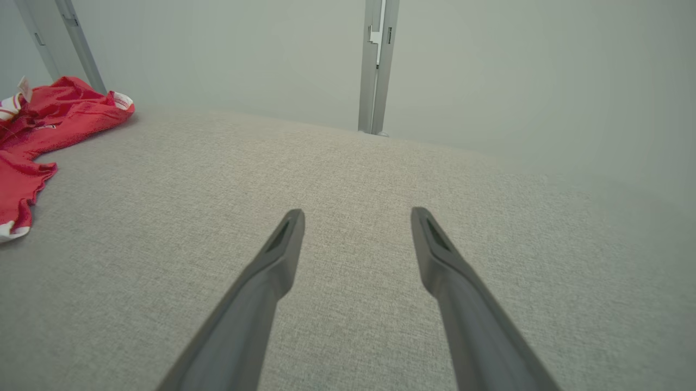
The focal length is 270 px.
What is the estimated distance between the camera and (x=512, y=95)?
24.92 inches

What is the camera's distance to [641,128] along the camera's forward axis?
0.584 meters

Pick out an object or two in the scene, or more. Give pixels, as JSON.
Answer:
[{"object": "garment", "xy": [32, 130]}]

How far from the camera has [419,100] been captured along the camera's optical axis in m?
0.704

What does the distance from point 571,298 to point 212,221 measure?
0.309 metres

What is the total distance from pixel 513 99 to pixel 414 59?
0.848 feet

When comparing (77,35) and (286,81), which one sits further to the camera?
(77,35)

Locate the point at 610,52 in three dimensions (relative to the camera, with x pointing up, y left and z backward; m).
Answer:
(0.300, -0.554, -0.530)

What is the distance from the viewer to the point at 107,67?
0.920m

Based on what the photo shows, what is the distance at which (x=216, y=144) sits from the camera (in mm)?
372

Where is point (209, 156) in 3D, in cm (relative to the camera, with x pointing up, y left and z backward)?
(5.0, 17.8, -34.4)

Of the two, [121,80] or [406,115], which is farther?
[121,80]

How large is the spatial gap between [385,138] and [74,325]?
1.362 feet

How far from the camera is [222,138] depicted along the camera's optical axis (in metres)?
0.389

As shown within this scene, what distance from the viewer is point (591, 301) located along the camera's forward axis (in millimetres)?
202

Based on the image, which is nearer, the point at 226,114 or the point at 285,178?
the point at 285,178

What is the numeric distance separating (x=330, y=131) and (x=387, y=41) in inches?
14.29

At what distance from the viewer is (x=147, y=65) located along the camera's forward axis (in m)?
0.871
